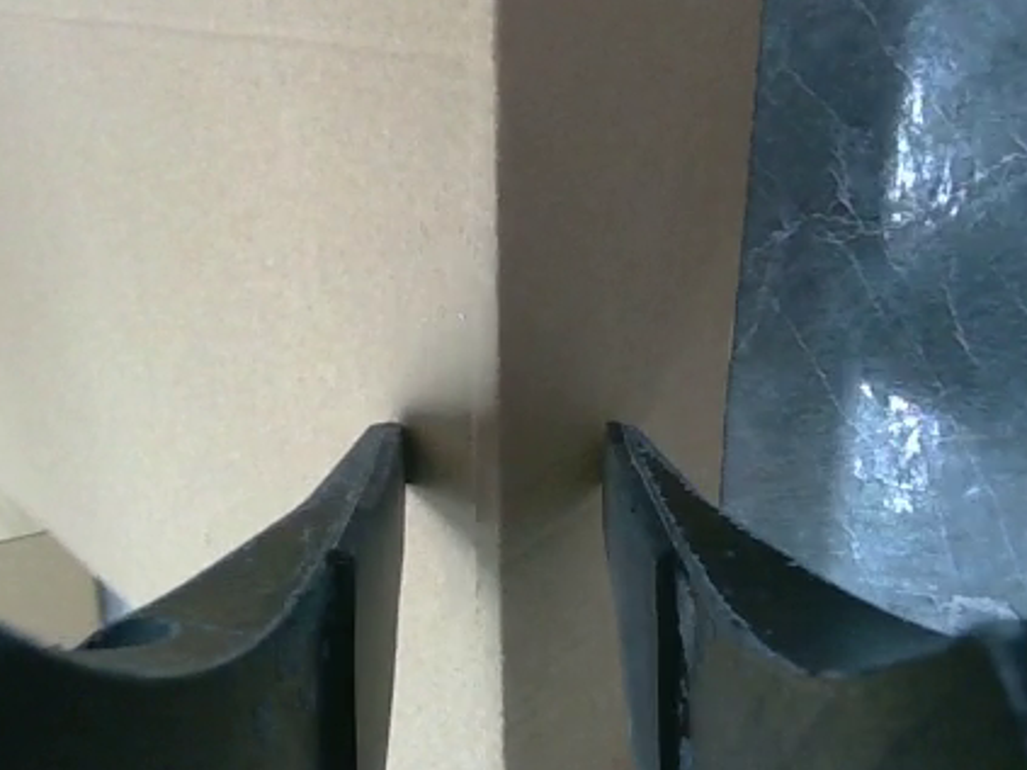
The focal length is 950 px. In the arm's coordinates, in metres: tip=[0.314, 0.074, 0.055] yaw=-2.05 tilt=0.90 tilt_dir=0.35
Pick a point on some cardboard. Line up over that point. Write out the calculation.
Cardboard: pixel (311, 139)
Where the gripper would land: (505, 445)
Error right in the image: about -0.026 m
Error up in the image: about 0.046 m
Image right, in the arm's axes = (cos(yaw), sin(yaw)) = (cos(-2.05), sin(-2.05)) = (-0.461, -0.887)
Image up, in the arm's axes = (-sin(yaw), cos(yaw)) = (0.887, -0.461)
Move = error right * image right + error up * image up = -0.026 * (-0.461, -0.887) + 0.046 * (0.887, -0.461) = (0.053, 0.002) m
Target = tip + move = (0.314, 0.074) + (0.053, 0.002) = (0.367, 0.076) m
Length of the move = sqrt(0.053^2 + 0.002^2) = 0.053 m
Already lined up (within 0.02 m)? 0.053 >= 0.02, so no
